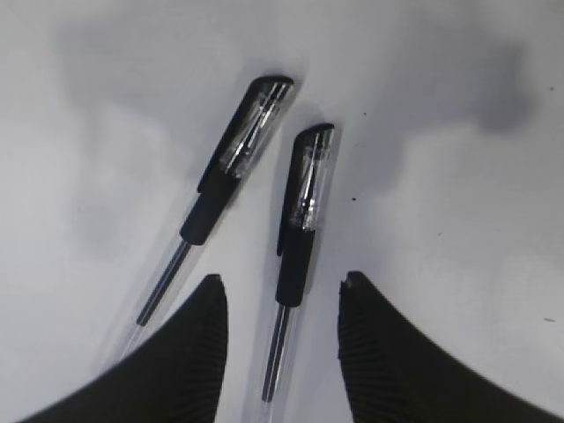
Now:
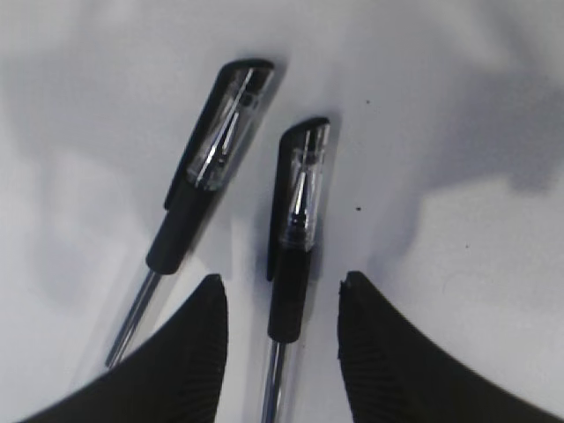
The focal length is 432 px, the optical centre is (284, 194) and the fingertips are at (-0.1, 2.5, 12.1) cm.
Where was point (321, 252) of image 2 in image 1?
[322, 232]
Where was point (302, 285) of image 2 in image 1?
[306, 259]
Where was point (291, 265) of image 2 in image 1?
[297, 243]
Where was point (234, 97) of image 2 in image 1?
[261, 104]
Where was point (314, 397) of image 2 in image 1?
[310, 360]
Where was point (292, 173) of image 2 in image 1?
[303, 166]
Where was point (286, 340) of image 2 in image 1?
[291, 305]
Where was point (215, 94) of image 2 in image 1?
[246, 101]
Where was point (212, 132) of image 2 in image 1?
[242, 131]
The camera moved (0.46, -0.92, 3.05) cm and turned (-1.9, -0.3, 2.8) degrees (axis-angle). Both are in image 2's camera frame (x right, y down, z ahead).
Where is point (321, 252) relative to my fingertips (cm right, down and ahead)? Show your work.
Match in image 1: (322, 232)
Lens distortion: small
Corrected for the turn = (322, 232) rotated by (1.9, 0.3, -2.8) degrees = (326, 216)
Disparity in y = 216 - 252 = -36 px
Pixels from centre = 216 - 194 = 22 px
Depth = (focal length * move down - pixels from centre * move ahead) / disparity = (432 * (-0.92) - 22 * 3.05) / (-36) = (-397.44 - 67.1) / (-36) = -464.54 / (-36) = 12.9 cm
Right of the camera = (x - centre x) * depth / focal length = (321 - 284) * 12.9 / 432 = 1.1 cm
Down from the camera = (y - centre y) * depth / focal length = (252 - 194) * 12.9 / 432 = 1.7 cm
Offset = (right, down, depth) - fingertips = (1.1, 1.7, 12.9) - (-0.1, 2.5, 12.1) = (1.2, -0.8, 0.8) cm
Is that point where the fingertips would close? maybe
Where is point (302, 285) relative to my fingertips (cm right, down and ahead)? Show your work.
Match in image 1: (306, 259)
Lens distortion: small
Corrected for the turn = (306, 259) rotated by (1.9, 0.3, -2.8) degrees = (311, 243)
Disparity in y = 243 - 285 = -42 px
Pixels from centre = 243 - 194 = 49 px
Depth = (focal length * move down - pixels from centre * move ahead) / disparity = (432 * (-0.92) - 49 * 3.05) / (-42) = (-397.44 - 149.45) / (-42) = -546.89 / (-42) = 13.0 cm
Right of the camera = (x - centre x) * depth / focal length = (302 - 284) * 13.0 / 432 = 0.5 cm
Down from the camera = (y - centre y) * depth / focal length = (285 - 194) * 13.0 / 432 = 2.7 cm
Offset = (right, down, depth) - fingertips = (0.5, 2.7, 13.0) - (-0.1, 2.5, 12.1) = (0.6, 0.2, 0.9) cm
Is that point where the fingertips would close? maybe
